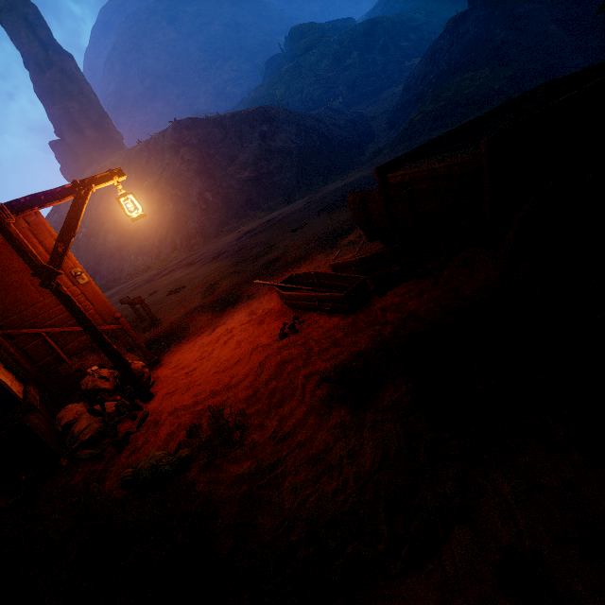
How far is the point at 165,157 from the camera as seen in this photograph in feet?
117

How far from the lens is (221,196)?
29641mm

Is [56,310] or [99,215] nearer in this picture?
[56,310]

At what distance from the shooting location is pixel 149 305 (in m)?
11.6

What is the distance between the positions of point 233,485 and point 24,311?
4.49 metres

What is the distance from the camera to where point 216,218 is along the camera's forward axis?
95.2 ft

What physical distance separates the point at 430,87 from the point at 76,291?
105 feet

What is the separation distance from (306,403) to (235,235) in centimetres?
1912

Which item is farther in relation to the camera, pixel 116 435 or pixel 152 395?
pixel 152 395

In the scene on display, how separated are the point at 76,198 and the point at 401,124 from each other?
32.7 metres

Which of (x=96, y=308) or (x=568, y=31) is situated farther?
(x=568, y=31)

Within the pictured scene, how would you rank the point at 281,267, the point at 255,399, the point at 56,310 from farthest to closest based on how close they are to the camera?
the point at 281,267 → the point at 56,310 → the point at 255,399

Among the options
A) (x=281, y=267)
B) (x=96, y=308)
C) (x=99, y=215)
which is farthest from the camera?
(x=99, y=215)

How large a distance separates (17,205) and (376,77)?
2454 inches

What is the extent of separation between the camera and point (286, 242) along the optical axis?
10.9 metres

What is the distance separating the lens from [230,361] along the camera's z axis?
4590 mm

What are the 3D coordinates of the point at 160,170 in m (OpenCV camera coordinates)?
(-16.36, -15.16, 34.78)

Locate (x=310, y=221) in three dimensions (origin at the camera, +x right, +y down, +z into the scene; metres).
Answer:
(0.34, -3.40, 12.74)

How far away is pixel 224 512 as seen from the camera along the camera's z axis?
2.35 metres

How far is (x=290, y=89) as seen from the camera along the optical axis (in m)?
57.8

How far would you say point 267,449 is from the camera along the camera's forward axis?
9.00 feet

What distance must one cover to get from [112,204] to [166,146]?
10224 millimetres

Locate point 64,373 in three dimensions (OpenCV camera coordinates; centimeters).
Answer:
(-379, 114, 482)
